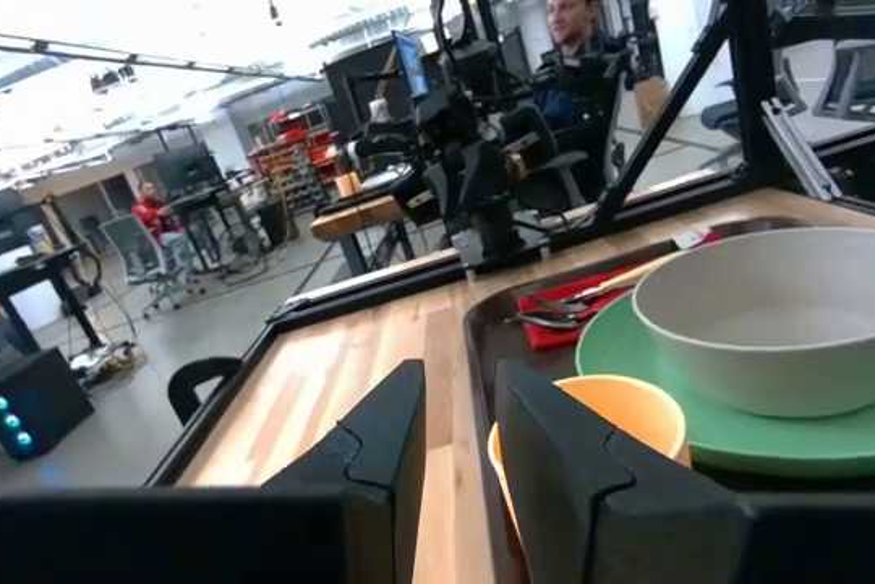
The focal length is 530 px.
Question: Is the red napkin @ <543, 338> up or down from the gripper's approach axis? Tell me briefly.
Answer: Move down.

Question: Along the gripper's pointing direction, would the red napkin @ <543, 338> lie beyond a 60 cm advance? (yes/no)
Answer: No.

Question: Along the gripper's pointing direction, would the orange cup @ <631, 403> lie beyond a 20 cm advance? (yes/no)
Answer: No.

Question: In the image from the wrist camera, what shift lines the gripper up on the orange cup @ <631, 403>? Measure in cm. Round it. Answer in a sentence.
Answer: In the wrist camera view, aligning the jaws with the orange cup @ <631, 403> takes a move of 9 cm right and 8 cm down.

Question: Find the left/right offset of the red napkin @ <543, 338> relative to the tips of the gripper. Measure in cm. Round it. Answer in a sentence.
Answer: Centering the tool tip on the red napkin @ <543, 338> calls for a sideways translation of 11 cm right.

